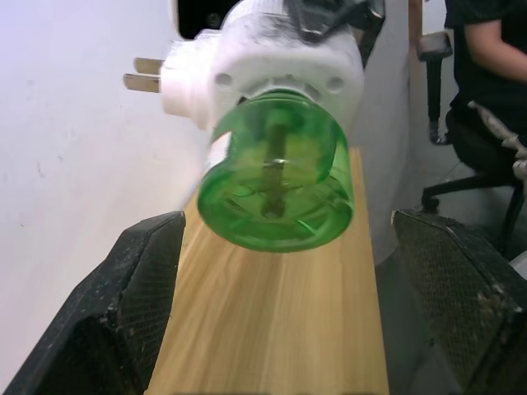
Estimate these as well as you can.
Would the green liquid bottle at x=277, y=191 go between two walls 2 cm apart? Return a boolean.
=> False
